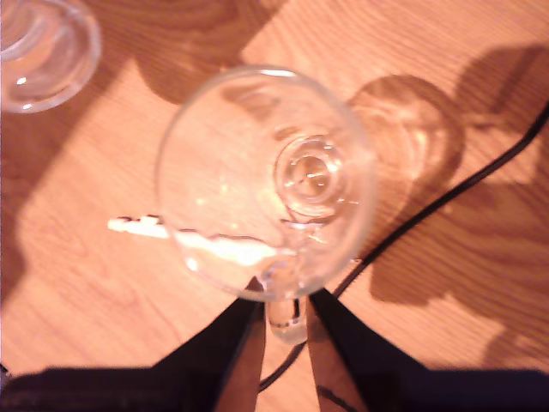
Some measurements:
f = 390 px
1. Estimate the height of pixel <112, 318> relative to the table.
Around 0.0 centimetres.
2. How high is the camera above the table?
Around 21.1 centimetres.
